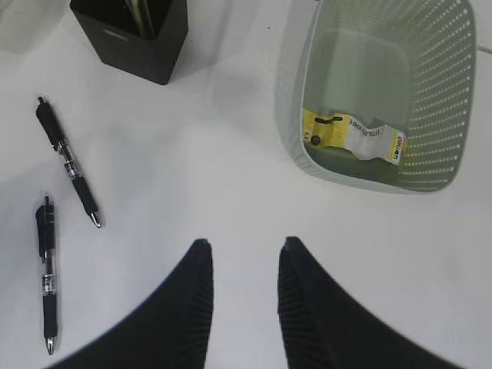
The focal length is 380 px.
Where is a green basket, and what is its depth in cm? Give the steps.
Location: (296, 115)
Edge pixels: (275, 96), (473, 96)
Apparent size = 473 - 275 = 198 px
Real size ~ 19.1 cm
Distance from the camera = focal length * real size / apparent size = 380 * 19.1 / 198 = 36.7 cm
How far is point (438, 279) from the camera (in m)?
0.410
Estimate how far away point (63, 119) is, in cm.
39.4
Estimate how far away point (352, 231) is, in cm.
40.8
